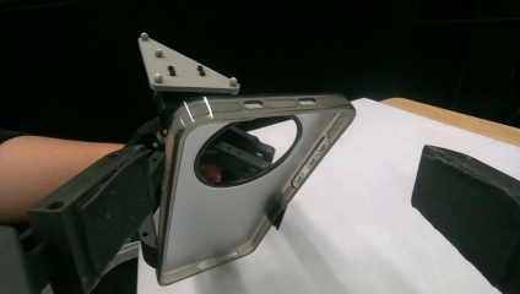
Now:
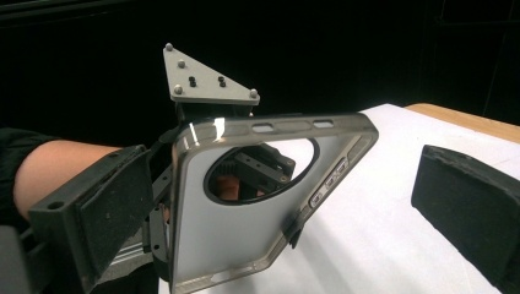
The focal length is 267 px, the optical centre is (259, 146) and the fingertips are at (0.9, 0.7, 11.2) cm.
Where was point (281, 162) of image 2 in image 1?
[261, 149]
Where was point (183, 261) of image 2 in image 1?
[172, 248]
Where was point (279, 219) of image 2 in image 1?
[263, 201]
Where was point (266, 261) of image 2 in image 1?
[251, 245]
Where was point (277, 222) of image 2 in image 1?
[262, 204]
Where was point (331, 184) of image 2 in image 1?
[313, 163]
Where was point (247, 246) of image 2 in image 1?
[232, 231]
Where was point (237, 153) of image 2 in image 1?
[220, 140]
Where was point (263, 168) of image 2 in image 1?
[244, 155]
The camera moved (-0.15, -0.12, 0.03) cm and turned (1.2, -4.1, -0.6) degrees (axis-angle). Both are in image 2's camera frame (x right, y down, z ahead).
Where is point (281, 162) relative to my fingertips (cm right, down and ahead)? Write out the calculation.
Same point in image 1: (261, 149)
Lens distortion: small
With the camera's turn undone = (261, 149) rotated by (-1.2, 4.1, 0.6) degrees = (280, 155)
Parallax in y = 155 - 162 = -7 px, too small to triangulate
Depth ≈ 21.9 cm
Right of the camera = (x - centre x) · depth / focal length = (281 - 259) · 21.9 / 267 = 1.8 cm
Down from the camera = (y - centre y) · depth / focal length = (162 - 146) · 21.9 / 267 = 1.3 cm
From the fingertips = (right, down, depth) - fingertips = (1.8, 1.3, 21.9) - (0.9, 0.7, 11.2) = (0.9, 0.6, 10.7) cm
Between the fingers? no
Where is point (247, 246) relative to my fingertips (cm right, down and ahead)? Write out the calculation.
Same point in image 1: (232, 231)
Lens distortion: small
With the camera's turn undone = (232, 231) rotated by (-1.2, 4.1, 0.6) degrees = (250, 237)
Parallax in y = 237 - 246 = -9 px, too small to triangulate
Depth ≈ 18.7 cm
Right of the camera = (x - centre x) · depth / focal length = (247 - 259) · 18.7 / 267 = -0.8 cm
Down from the camera = (y - centre y) · depth / focal length = (246 - 146) · 18.7 / 267 = 7.0 cm
From the fingertips = (right, down, depth) - fingertips = (-0.8, 7.0, 18.7) - (0.9, 0.7, 11.2) = (-1.7, 6.3, 7.5) cm
Between the fingers? no
